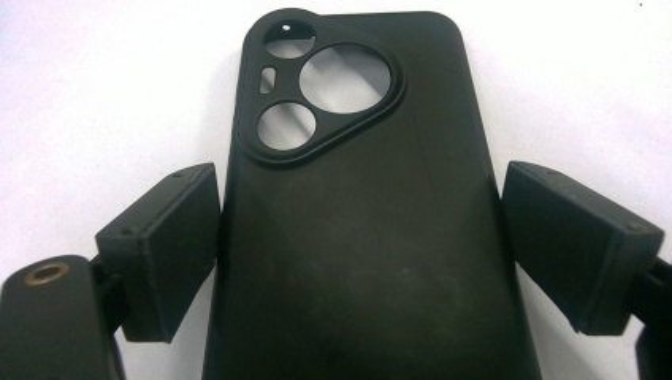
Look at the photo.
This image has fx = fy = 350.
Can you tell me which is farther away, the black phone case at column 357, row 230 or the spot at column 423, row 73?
spot at column 423, row 73
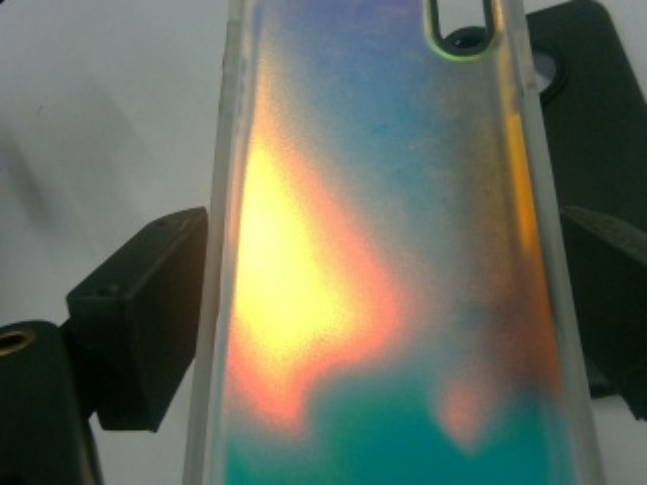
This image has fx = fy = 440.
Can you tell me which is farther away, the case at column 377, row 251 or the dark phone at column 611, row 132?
dark phone
